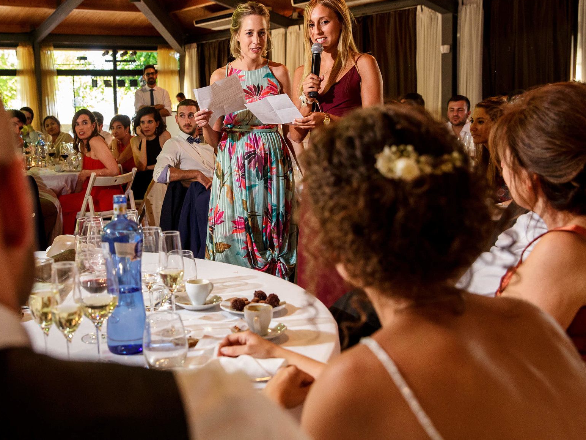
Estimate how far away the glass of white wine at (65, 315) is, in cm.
115.4
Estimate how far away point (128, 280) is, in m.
1.241
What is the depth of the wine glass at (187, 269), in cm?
167.4
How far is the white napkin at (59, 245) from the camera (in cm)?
193.8
